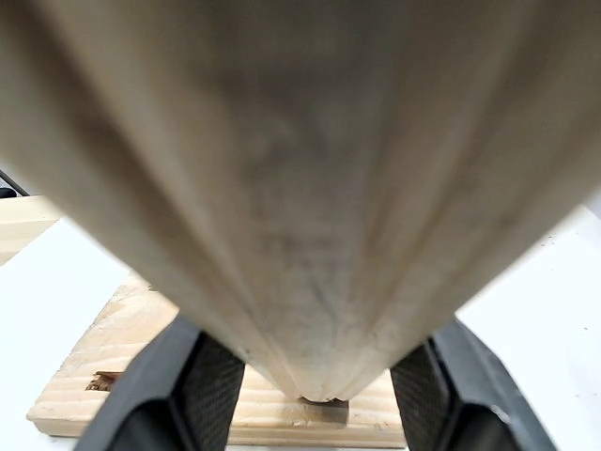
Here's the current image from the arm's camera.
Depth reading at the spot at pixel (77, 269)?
0.29 metres
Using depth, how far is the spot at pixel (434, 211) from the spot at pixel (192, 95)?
0.03 metres
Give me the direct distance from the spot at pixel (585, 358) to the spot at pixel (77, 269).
0.43 metres
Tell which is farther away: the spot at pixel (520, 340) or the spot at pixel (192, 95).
The spot at pixel (520, 340)
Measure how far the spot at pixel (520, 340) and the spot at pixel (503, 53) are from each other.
0.23 metres
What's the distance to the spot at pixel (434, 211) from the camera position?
0.04 metres
